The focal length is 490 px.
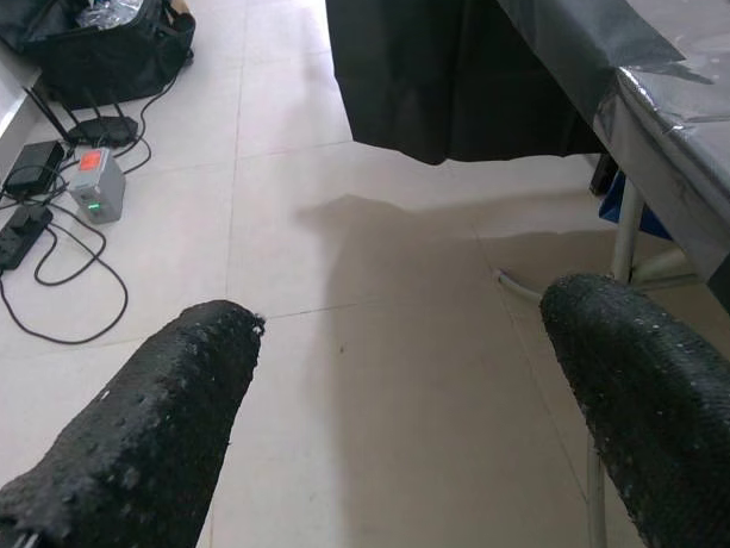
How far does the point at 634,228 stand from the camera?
56.2 centimetres

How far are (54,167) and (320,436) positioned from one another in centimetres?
110.4

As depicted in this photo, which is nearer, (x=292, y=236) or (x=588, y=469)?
(x=588, y=469)

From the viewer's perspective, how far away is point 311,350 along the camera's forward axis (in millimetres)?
921

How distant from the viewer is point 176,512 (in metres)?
0.065

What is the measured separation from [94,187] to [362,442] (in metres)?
0.854

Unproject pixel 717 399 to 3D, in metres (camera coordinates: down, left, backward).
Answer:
(0.017, -0.046, -0.063)

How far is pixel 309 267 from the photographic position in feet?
3.446

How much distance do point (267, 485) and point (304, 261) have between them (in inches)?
18.16

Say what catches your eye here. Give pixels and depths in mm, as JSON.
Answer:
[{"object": "tiled floor", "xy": [379, 299], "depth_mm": 980}]

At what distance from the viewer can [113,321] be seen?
1.002m

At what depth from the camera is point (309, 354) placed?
3.006 ft

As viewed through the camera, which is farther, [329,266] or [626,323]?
[329,266]

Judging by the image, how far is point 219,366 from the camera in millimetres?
81

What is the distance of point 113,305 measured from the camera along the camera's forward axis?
1.032m

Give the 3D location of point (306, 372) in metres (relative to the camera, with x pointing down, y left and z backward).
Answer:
(0.182, 0.108, -0.894)

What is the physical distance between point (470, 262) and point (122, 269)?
30.31 inches

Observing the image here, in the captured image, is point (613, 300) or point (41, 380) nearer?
point (613, 300)
